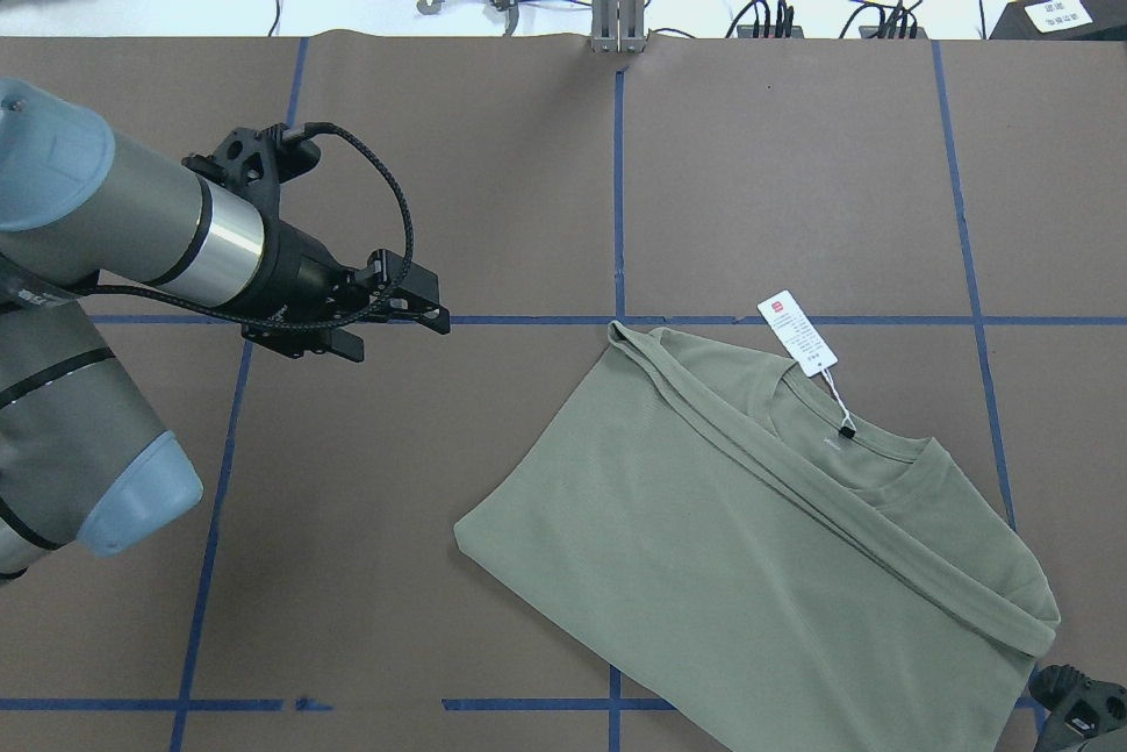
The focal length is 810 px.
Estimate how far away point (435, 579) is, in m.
0.797
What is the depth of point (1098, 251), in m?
0.935
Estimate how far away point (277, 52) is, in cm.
102.7
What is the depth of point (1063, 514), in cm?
82.6
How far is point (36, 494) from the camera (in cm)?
46.6
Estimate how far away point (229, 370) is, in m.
0.867
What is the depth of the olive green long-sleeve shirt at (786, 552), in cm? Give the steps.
Physical size ≈ 54.4 cm
Endpoints: (553, 390), (1018, 713)
Size in pixels = sqrt((1018 - 553)^2 + (713 - 390)^2) = 566 px
Depth = focal length * physical size / size in pixels = 810 * 54.4 / 566 = 77.9 cm
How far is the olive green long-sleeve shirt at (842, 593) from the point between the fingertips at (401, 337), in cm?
47.6
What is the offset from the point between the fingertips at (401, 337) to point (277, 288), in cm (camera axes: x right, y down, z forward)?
-3.6, -1.7, -15.5
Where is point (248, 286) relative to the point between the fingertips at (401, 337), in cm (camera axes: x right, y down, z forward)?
-4.9, -1.6, -16.7
